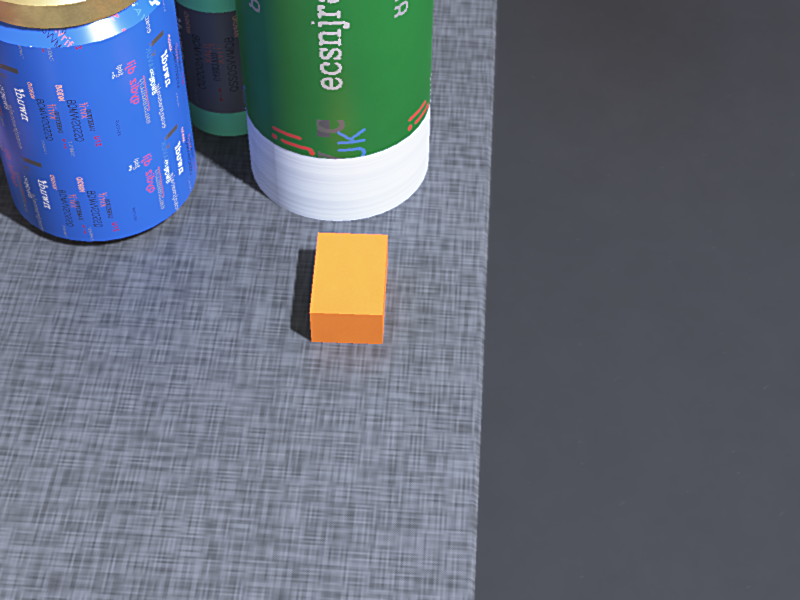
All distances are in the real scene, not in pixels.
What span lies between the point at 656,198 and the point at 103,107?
1125 mm

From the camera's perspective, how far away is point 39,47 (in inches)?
22.44

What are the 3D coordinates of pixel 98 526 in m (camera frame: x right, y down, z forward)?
(-0.119, 0.090, 0.559)

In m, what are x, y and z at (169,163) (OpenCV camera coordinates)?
(-0.105, -0.062, 0.645)

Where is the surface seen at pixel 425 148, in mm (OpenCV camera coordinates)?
(12, -73, 680)

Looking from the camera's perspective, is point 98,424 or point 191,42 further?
point 191,42

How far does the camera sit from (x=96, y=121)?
23.70 inches

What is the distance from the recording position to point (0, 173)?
0.693m

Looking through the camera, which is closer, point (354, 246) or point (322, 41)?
point (322, 41)

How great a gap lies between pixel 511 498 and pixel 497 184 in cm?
43.6

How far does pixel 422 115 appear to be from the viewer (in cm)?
65.7

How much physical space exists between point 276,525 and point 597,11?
1429 millimetres

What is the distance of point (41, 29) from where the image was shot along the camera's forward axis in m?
0.569

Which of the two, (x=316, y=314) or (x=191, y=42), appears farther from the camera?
(x=191, y=42)

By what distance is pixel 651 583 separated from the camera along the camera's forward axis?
1.305 m

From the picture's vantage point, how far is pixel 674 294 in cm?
154.1

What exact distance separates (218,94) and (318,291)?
133 mm

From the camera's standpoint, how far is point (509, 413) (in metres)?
1.433

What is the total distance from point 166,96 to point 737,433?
36.93 inches

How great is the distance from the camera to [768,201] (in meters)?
1.638

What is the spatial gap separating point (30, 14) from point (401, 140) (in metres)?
0.177
